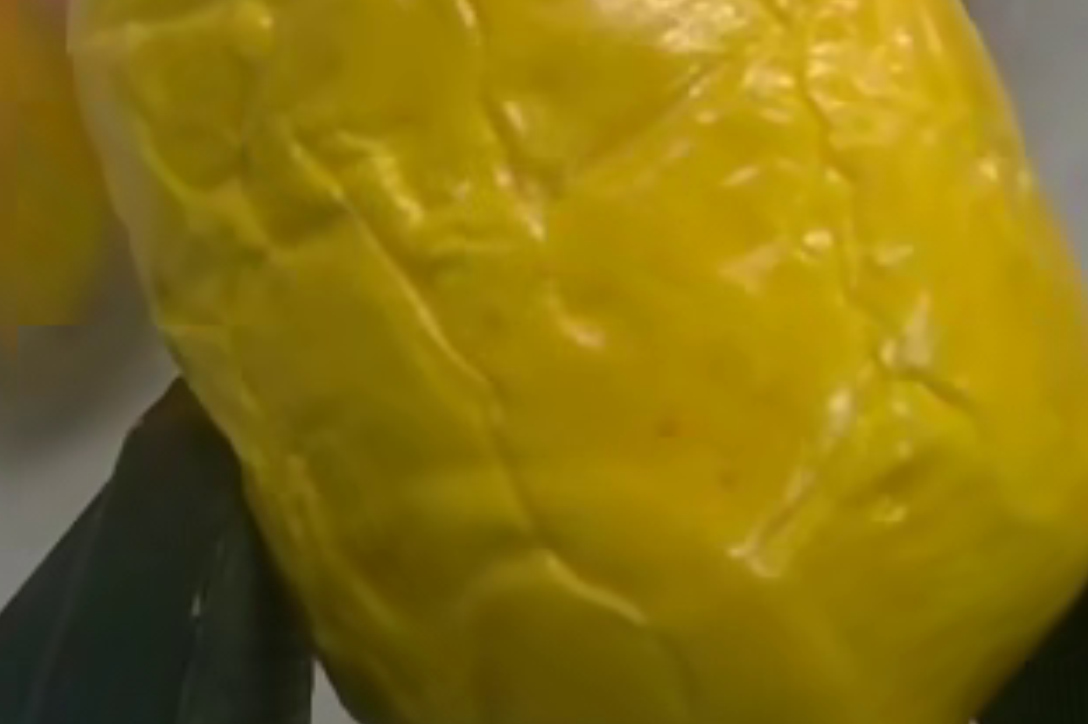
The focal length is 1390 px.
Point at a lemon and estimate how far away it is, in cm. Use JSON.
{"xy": [599, 253], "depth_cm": 6.4}
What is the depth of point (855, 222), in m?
0.065
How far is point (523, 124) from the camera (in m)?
0.066
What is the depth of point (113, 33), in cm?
7.5
